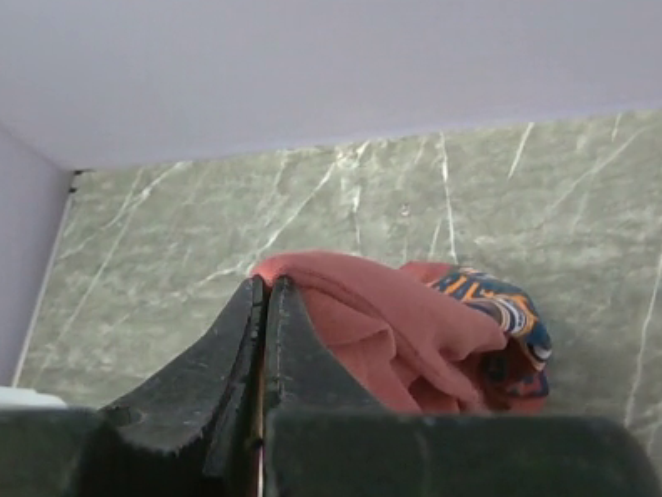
Query: How far would I have to move to get from pixel column 194, row 389 to pixel column 258, row 12 in a straight line (metres)?
Result: 0.547
Query: Please tell me the depth of pixel column 132, row 24 as seen from the camera. Use metres.
Result: 0.617
Query: Find the real distance, not the image one, between pixel column 639, row 35 and pixel column 636, row 169. Use metres.
Result: 0.124
Query: What's the camera depth reading for pixel column 639, row 35 (metres)?
Result: 0.547
Query: dist pixel column 132, row 24 to pixel column 236, row 424 (metres)?
Result: 0.619
Query: Find the depth of pixel column 569, row 9. Use metres.
Result: 0.527
